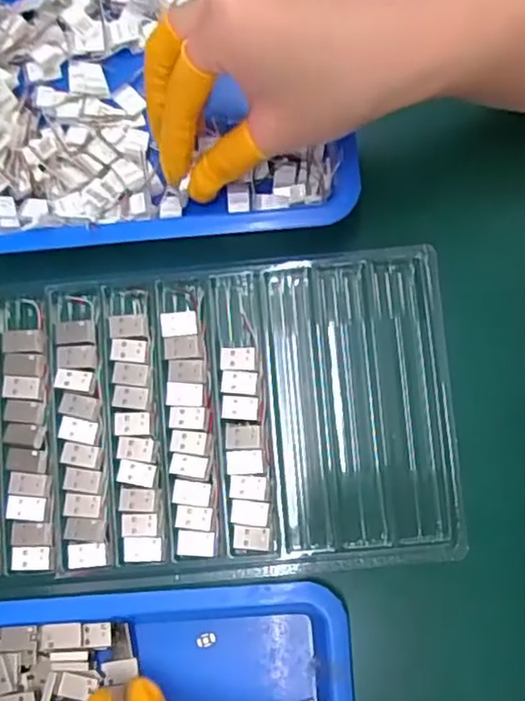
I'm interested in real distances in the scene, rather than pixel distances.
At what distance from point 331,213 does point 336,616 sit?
0.198 m

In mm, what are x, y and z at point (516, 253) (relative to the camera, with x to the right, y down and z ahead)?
(138, -49, 356)

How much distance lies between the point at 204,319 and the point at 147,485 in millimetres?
92

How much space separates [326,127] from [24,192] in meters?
0.163

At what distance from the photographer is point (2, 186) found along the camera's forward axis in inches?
14.35

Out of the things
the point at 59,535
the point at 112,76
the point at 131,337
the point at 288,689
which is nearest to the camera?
the point at 288,689

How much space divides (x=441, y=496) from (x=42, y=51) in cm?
32.3

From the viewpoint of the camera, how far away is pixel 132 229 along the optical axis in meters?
0.345

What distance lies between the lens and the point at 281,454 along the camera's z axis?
0.323 m

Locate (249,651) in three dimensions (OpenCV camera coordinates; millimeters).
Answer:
(-7, 150, 295)

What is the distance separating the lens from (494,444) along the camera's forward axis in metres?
0.330

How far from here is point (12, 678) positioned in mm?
279

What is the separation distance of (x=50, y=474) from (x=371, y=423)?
6.63 inches

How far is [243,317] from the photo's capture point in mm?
344

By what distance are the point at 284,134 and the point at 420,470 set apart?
0.171 m

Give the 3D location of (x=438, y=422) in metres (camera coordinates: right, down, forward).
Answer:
(0.092, 0.039, 0.329)

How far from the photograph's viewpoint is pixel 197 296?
353 millimetres

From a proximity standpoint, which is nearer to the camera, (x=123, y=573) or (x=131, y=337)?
(x=123, y=573)

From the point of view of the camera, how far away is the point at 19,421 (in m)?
0.335

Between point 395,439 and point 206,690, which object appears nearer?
point 206,690

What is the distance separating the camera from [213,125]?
37.6cm

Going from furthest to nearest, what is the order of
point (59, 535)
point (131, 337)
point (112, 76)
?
point (112, 76) → point (131, 337) → point (59, 535)

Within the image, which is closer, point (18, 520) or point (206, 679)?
point (206, 679)
